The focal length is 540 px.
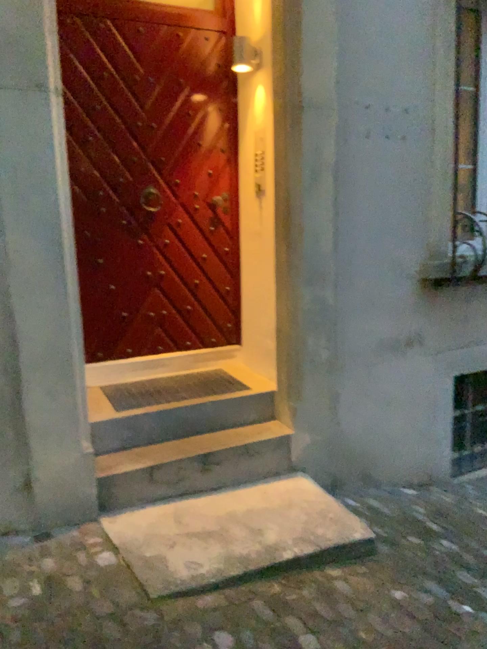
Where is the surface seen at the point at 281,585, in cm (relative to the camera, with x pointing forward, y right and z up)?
(214, 15, -106)

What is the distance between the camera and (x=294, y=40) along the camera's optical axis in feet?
8.80

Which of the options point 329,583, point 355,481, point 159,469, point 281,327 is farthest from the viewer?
point 355,481

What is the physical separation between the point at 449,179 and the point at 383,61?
30.9 inches

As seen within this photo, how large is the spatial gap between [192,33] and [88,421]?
94.1 inches

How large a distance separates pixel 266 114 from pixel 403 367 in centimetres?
169

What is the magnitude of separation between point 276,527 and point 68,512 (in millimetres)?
938

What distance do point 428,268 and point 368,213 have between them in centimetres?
56

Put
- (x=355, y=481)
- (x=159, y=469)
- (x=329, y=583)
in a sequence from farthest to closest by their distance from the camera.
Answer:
(x=355, y=481) → (x=159, y=469) → (x=329, y=583)

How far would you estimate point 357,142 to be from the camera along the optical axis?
2943mm

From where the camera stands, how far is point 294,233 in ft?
9.41

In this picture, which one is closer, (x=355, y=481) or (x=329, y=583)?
(x=329, y=583)

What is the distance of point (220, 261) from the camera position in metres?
3.63

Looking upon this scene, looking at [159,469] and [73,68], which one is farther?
[73,68]

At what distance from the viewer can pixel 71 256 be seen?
2.36m

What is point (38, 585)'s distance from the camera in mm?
2018

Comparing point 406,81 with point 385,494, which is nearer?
point 406,81

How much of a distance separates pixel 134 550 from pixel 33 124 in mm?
1791

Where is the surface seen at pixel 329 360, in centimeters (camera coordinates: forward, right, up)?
(306, 49, -24)

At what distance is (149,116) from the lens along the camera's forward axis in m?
3.30

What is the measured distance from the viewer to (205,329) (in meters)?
3.64

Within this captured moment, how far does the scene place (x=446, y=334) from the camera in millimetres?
3445

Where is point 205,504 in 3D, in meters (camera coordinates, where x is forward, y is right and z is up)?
(2.66, -0.18, -0.92)
